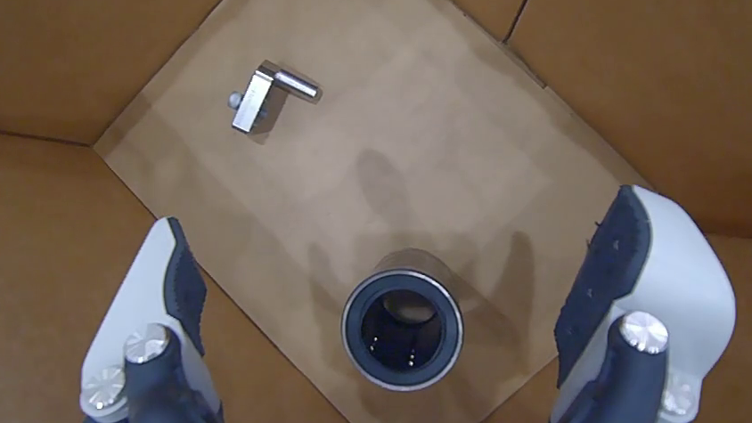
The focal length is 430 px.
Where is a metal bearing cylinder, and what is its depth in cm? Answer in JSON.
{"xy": [404, 331], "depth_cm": 21.5}
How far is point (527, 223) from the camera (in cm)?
23.7
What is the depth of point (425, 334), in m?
0.207
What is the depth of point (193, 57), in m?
0.253
